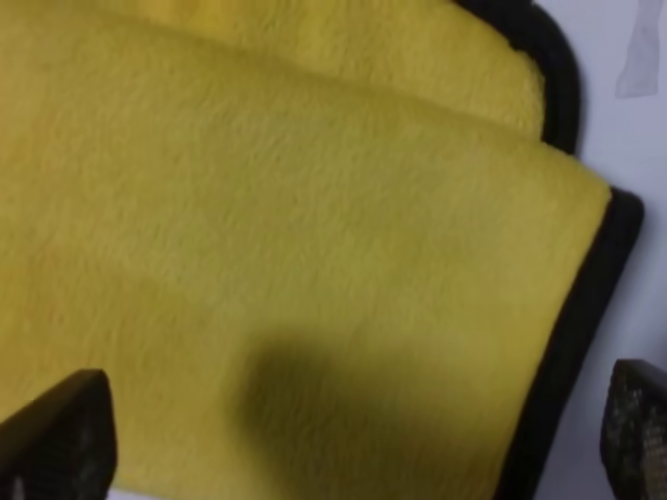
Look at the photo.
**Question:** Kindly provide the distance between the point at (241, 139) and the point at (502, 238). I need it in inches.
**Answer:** approx 2.6 in

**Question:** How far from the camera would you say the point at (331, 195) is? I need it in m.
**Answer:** Maybe 0.157 m.

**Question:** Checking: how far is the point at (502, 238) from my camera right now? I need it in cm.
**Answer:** Close to 15.1 cm.

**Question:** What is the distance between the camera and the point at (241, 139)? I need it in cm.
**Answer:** 15.5 cm.

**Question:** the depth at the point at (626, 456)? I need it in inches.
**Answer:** 4.1 in or so.

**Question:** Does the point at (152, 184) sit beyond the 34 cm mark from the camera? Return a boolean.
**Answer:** false

